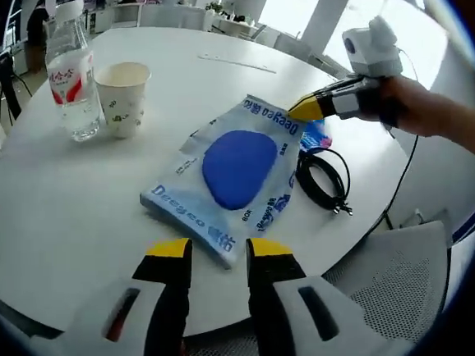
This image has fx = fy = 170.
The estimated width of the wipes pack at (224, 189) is 13.9cm.
